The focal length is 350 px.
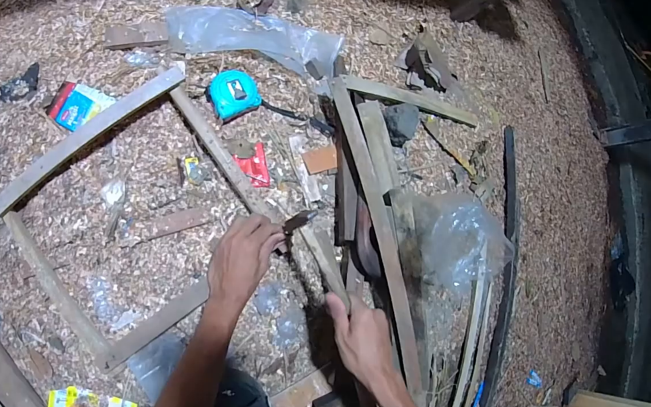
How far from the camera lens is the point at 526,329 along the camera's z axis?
80.6 cm

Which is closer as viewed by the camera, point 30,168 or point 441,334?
point 30,168

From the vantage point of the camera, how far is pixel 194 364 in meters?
0.324

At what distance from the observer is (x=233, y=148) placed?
1.761ft

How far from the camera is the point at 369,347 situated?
15.69 inches

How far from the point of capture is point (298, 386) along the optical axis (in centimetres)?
52.5

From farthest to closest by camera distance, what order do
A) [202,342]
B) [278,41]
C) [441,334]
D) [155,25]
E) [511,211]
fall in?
1. [511,211]
2. [441,334]
3. [278,41]
4. [155,25]
5. [202,342]

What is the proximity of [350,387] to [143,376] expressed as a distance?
32.6 cm

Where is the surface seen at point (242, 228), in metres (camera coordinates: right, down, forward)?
(-0.108, 0.032, 0.453)

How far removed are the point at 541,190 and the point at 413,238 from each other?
0.587m

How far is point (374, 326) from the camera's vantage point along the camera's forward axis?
1.354 ft

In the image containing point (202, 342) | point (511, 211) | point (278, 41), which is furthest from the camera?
point (511, 211)

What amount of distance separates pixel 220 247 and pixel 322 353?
25.4 centimetres

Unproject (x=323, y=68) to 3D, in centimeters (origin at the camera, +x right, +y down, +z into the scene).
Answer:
(0.6, -25.0, 62.6)

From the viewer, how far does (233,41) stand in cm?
55.2

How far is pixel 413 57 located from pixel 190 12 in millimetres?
440

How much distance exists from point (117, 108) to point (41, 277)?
0.885 feet

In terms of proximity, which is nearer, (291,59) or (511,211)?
(291,59)

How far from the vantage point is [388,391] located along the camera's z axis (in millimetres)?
376

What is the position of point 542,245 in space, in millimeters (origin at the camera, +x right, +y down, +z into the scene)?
(623, 92, 857)

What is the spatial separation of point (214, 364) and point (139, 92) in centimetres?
38.6

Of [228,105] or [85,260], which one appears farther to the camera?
[228,105]

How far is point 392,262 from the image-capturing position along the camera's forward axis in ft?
1.771
